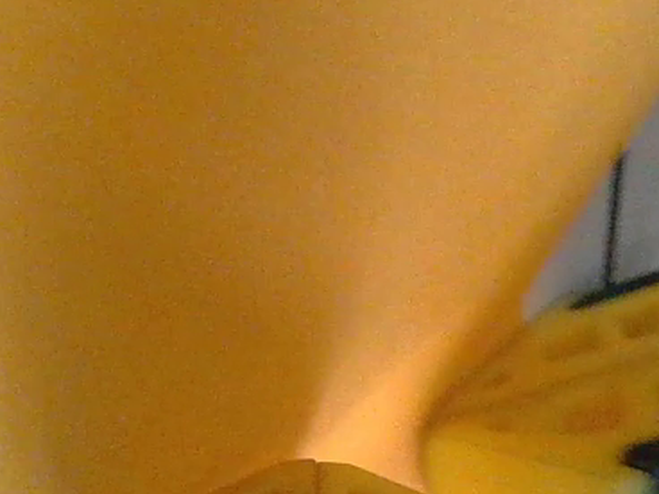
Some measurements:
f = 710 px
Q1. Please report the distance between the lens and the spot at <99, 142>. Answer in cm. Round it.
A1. 8

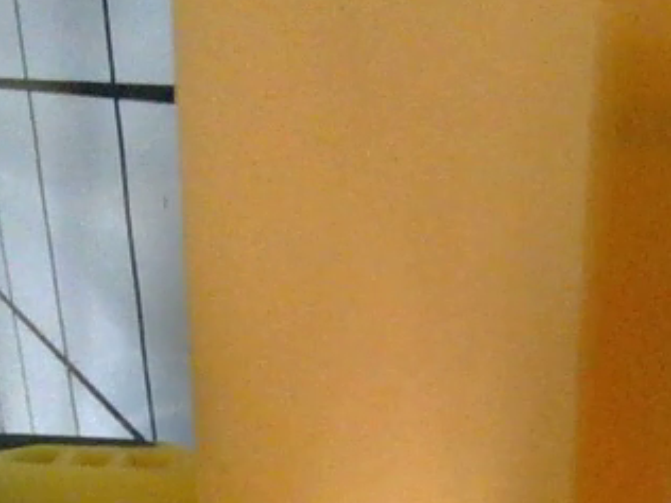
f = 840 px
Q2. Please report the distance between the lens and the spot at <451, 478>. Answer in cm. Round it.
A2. 9

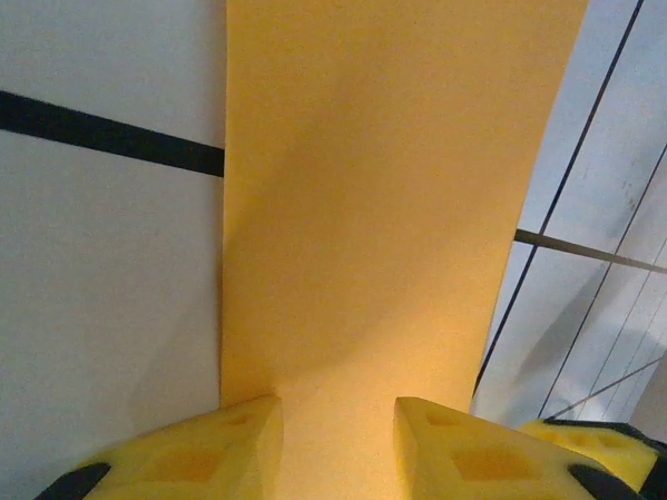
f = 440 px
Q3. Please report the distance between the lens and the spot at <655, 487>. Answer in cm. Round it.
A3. 16

